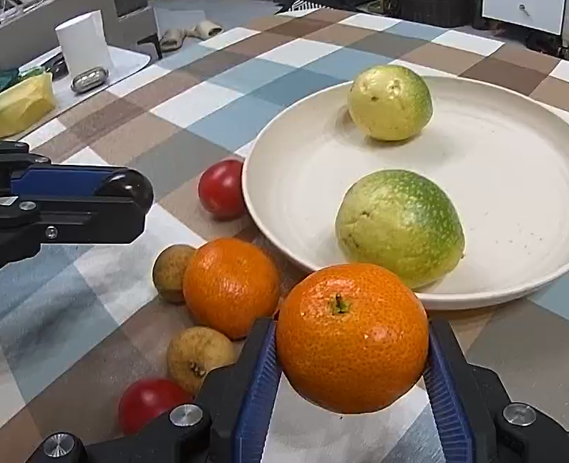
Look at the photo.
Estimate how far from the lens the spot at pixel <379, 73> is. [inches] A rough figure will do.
It's 11in away.

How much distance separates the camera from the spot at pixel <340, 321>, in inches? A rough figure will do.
Close to 4in.

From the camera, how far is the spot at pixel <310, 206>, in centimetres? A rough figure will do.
26cm or so.

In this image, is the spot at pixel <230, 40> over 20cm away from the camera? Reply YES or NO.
YES

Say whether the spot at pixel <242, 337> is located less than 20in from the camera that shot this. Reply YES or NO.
YES

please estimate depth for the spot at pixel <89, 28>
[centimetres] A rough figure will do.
That's 75cm.

